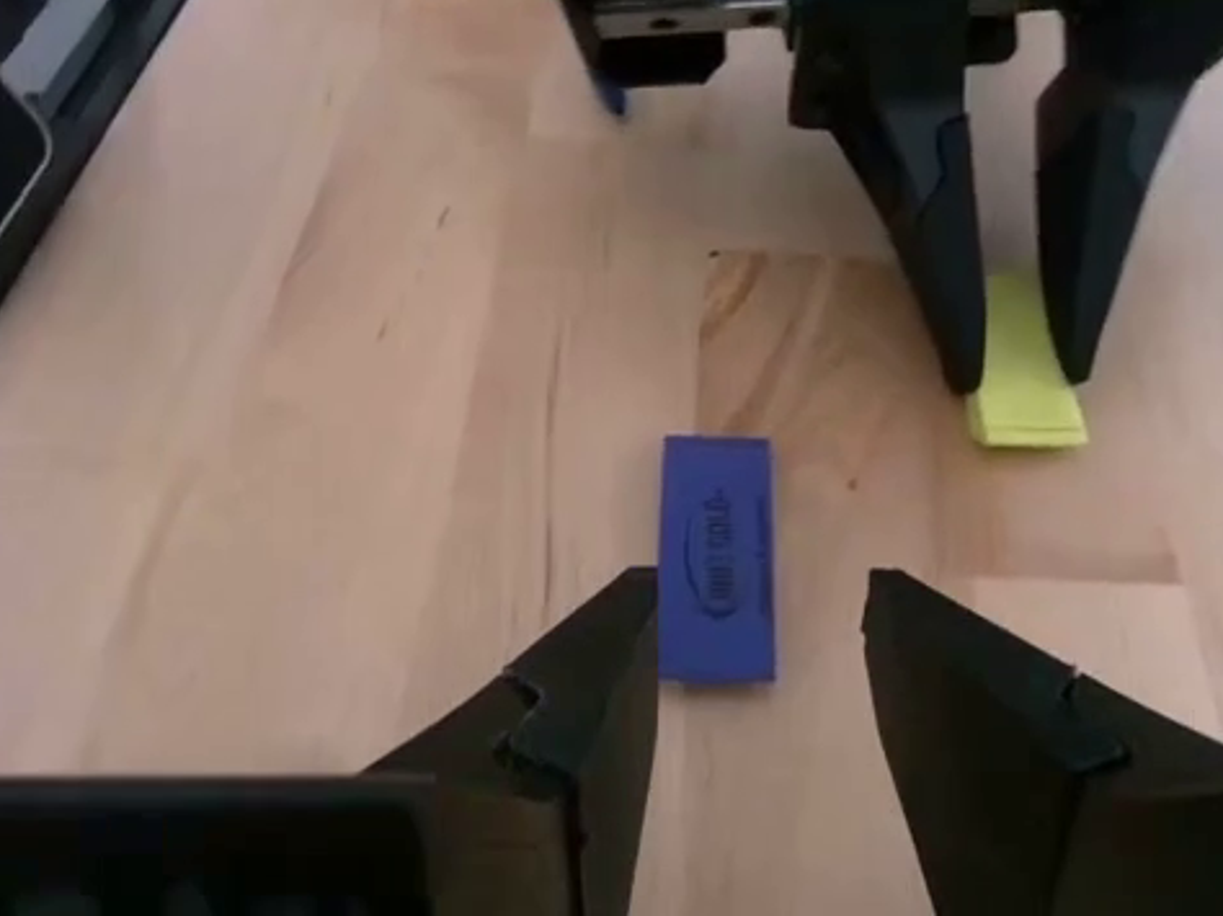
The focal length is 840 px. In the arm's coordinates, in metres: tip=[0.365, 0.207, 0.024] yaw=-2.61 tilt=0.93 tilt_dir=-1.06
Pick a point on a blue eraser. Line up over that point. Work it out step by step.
Blue eraser: pixel (718, 468)
Where the gripper would land: (751, 678)
Offset right in the picture ≈ -0.004 m
Offset up in the picture ≈ 0.040 m
Picture right, in the arm's axes = (cos(yaw), sin(yaw)) = (cos(-2.61), sin(-2.61)) = (-0.862, -0.507)
Picture up, in the arm's axes = (-sin(yaw), cos(yaw)) = (0.507, -0.862)
Move = offset right × picture right + offset up × picture up = -0.004 × (-0.862, -0.507) + 0.040 × (0.507, -0.862) = (0.024, -0.032) m
Target = tip + move = (0.365, 0.207) + (0.024, -0.032) = (0.389, 0.175) m
Length of the move = √(0.024² + (-0.032)²) = 0.040 m
Lined up to begin with (within 0.02 m)? 0.040 ≥ 0.02, so no
